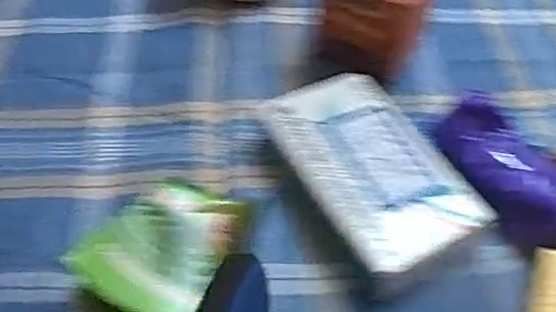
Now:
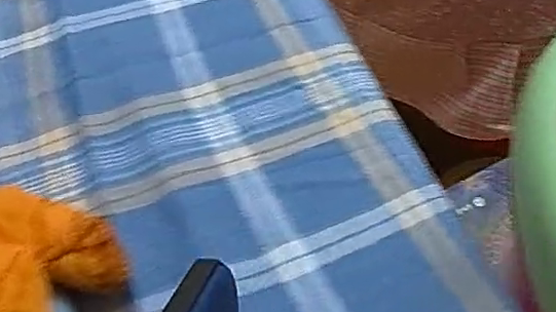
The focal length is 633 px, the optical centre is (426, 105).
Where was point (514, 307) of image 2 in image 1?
out of view
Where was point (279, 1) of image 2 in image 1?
out of view
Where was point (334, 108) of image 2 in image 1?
out of view
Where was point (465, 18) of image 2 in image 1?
out of view
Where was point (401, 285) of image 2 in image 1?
out of view
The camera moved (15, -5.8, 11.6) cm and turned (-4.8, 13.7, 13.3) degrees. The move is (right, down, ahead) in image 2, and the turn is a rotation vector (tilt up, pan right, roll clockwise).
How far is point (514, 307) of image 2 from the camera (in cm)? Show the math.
Match in image 1: out of view, so can't triangulate
Estimated depth ~ 20.8 cm
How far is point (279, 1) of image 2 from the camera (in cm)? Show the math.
Match in image 1: out of view, so can't triangulate
Estimated depth ~ 30.0 cm
